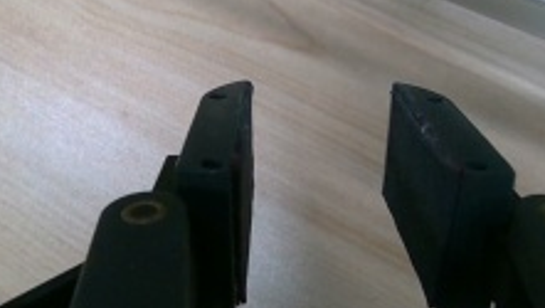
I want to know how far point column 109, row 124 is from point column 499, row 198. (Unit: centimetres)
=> Approximately 11.1 cm.
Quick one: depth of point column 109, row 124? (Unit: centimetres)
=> That's 15.2 cm.
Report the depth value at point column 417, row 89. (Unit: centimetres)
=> That's 10.2 cm.
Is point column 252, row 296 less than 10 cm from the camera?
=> Nope
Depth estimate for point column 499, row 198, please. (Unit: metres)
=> Somewhere near 0.074 m.
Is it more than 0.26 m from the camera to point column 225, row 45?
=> Nope
